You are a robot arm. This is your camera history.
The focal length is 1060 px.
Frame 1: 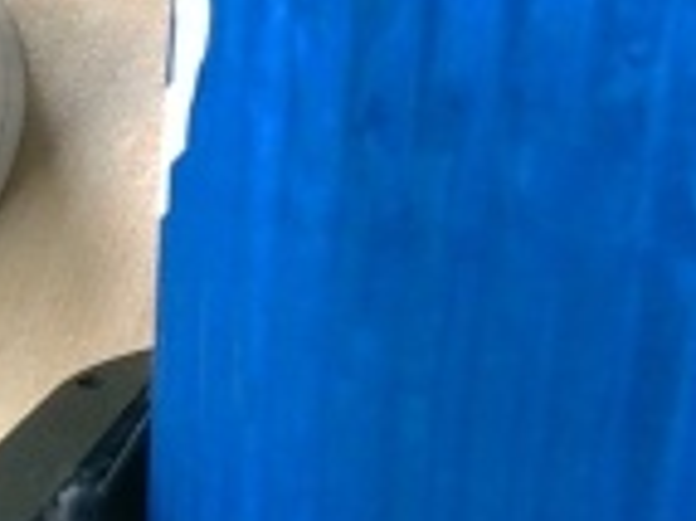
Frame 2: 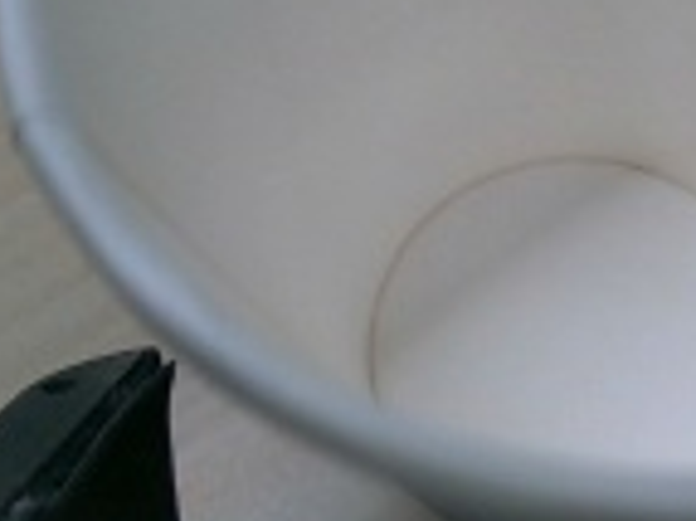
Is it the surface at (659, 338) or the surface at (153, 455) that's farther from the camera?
surface at (659, 338)

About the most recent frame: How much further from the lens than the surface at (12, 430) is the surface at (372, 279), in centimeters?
4.7

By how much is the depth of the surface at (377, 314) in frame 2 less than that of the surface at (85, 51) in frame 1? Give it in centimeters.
4.2

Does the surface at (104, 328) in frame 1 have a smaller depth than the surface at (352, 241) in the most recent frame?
No.

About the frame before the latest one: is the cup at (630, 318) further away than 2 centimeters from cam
Yes.

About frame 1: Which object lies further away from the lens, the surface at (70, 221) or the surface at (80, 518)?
surface at (70, 221)

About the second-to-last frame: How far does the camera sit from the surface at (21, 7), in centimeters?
18.5

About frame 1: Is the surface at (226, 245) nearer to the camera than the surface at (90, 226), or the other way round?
surface at (226, 245)

